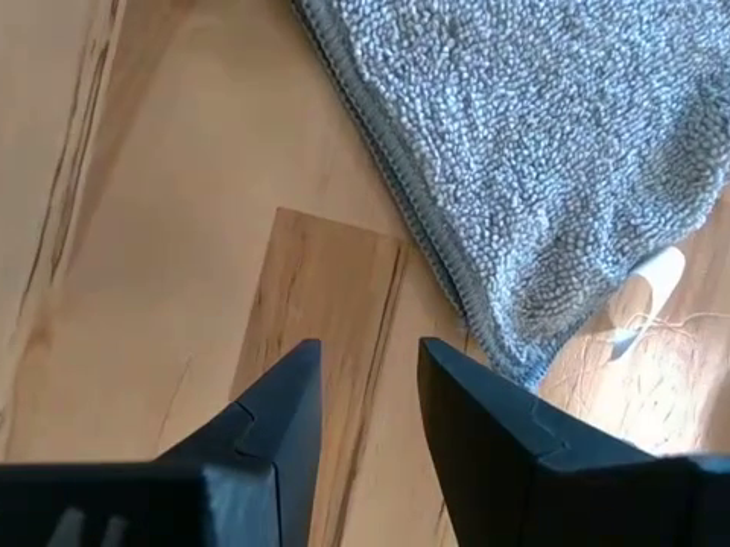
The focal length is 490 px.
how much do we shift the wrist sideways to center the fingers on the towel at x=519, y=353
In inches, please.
1.9 inches to the right.
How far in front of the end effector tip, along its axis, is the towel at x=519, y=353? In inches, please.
About 1.4 inches.
